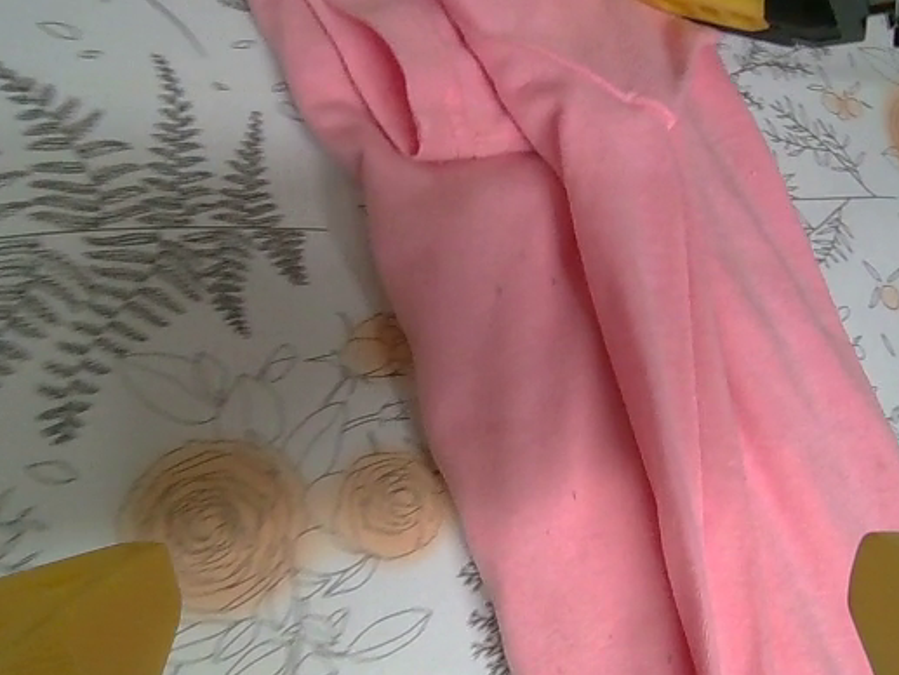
**How big is the sideways gap from the hand to the pink cloth near [633, 338], and which way?
Options: 3 cm to the left | 3 cm to the right**
3 cm to the right

**Please estimate how far the pink cloth near [633, 338] lies ahead of the gripper tips along its pointing axis.
Options: 4 cm | 9 cm | 1 cm | 2 cm**
9 cm

